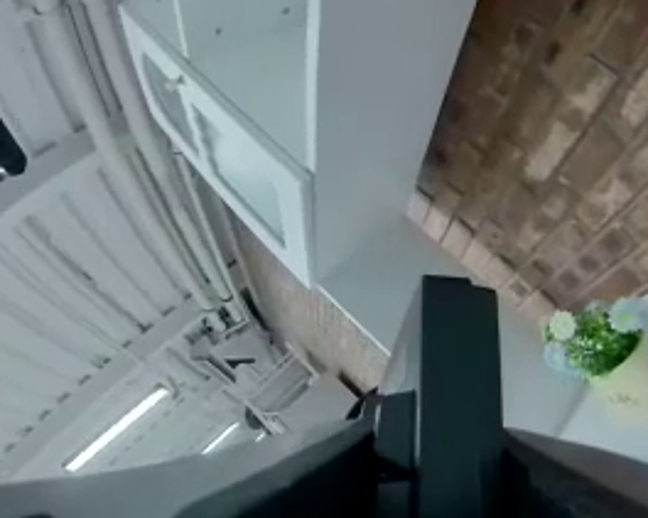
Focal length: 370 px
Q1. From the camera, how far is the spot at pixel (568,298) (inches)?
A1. 20.7

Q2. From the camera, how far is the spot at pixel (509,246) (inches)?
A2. 22.7

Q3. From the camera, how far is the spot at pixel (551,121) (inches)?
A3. 15.1

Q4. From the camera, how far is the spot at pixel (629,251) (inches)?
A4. 15.3

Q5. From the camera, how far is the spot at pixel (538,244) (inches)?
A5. 20.5

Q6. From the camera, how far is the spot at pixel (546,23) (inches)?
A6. 12.4

